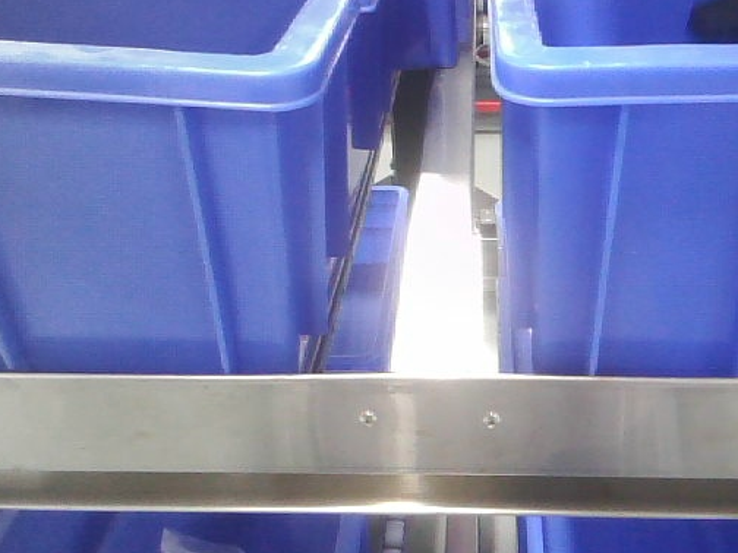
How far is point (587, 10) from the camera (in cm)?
69.2
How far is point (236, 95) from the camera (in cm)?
24.7
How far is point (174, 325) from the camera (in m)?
0.326
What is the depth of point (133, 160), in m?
0.280
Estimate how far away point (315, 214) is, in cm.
32.2
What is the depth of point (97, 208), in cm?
29.4
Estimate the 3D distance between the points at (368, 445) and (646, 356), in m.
0.137
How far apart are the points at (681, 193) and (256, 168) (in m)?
0.164
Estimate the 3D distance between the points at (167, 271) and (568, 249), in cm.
17.0
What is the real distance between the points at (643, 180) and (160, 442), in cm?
25.6
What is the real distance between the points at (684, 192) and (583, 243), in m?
0.044
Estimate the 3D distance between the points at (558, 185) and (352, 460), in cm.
17.4
